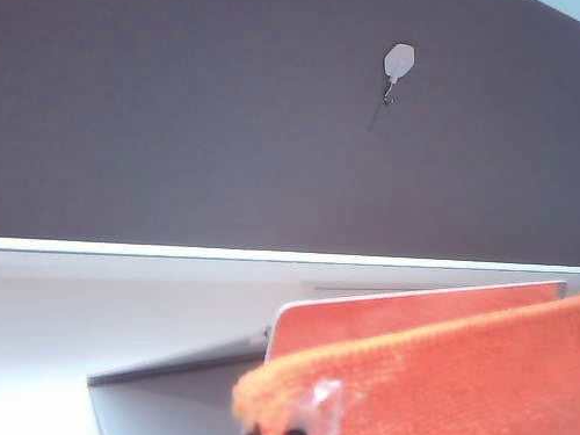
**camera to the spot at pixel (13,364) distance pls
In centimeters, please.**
Approximately 38.3 centimeters

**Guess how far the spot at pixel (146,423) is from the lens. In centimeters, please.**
Approximately 37.1 centimeters

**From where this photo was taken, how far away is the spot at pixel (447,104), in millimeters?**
Approximately 524 millimeters

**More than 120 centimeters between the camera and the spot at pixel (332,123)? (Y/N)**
N

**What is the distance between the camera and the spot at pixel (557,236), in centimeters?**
Approximately 75.5 centimeters

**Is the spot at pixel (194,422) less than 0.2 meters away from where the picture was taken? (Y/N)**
N

